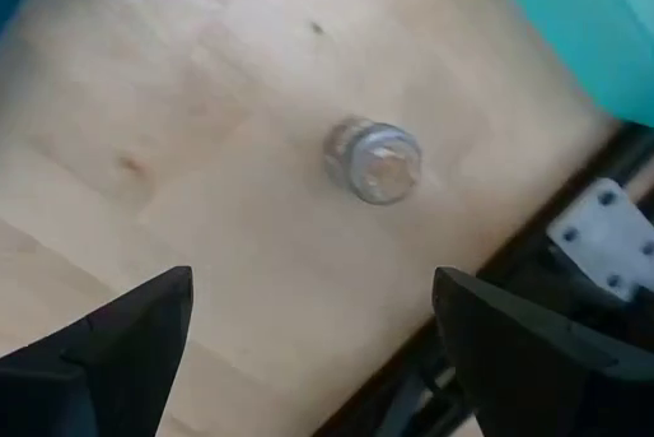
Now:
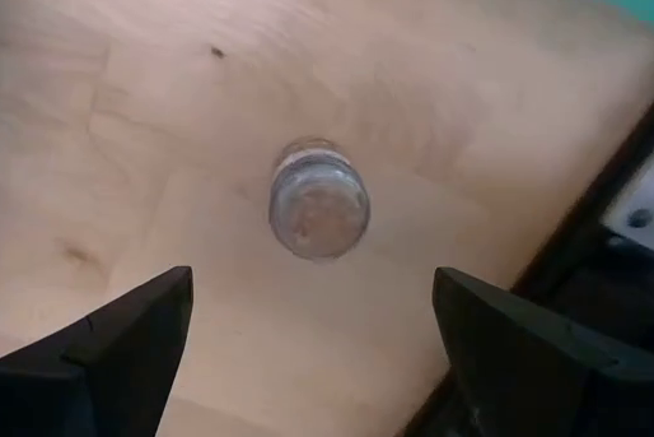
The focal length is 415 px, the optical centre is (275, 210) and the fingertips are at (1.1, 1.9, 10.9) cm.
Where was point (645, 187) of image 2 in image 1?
[578, 213]
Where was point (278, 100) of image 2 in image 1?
[350, 80]
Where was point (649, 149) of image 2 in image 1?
[583, 188]
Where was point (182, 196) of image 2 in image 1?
[248, 137]
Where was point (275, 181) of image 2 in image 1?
[350, 138]
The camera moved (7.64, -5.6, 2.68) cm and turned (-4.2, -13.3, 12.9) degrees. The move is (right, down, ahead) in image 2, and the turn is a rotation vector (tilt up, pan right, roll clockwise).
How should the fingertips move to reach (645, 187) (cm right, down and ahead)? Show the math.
In image 1: (578, 213)
Lens distortion: small
With the camera's turn undone = (578, 213) rotated by (4.2, 13.3, -12.9) degrees = (750, 82)
Shift in x = 750 − 645 = 105 px
Pixels from centre = 750 − 275 = 475 px
Depth = (focal length × move right − pixels from centre × move ahead) / shift = (415 × 7.64 − 475 × 2.68) / 105 = (3170.6 − 1273) / 105 = 1897.6 / 105 = 18.1 cm
Right of the camera ≈ 16.4 cm
Down from the camera ≈ -1.0 cm
Offset = (right, down, depth) − fingertips = (16.4, -1.0, 18.1) − (1.1, 1.9, 10.9) = (15.3, -2.9, 7.2) cm
If I closed now, would that point be between the fingertips? no
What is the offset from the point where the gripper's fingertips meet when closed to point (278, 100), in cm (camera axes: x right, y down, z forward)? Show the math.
In image 1: (350, 80)
Lens distortion: small
With the camera's turn undone = (350, 80) rotated by (4.2, 13.3, -12.9) degrees = (420, 10)
Shift in x = 420 − 278 = 142 px
Pixels from centre = 420 − 275 = 145 px
Depth = (focal length × move right − pixels from centre × move ahead) / shift = (415 × 7.64 − 145 × 2.68) / 142 = (3170.6 − 388.6) / 142 = 2782 / 142 = 19.6 cm
Right of the camera = (x − centre x) × depth / focal length = (278 − 275) × 19.6 / 415 = 0.1 cm
Down from the camera = (y − centre y) × depth / focal length = (100 − 210) × 19.6 / 415 = -5.2 cm
Offset = (right, down, depth) − fingertips = (0.1, -5.2, 19.6) − (1.1, 1.9, 10.9) = (-1.0, -7.1, 8.7) cm
If I closed now, would that point be between the fingertips? no
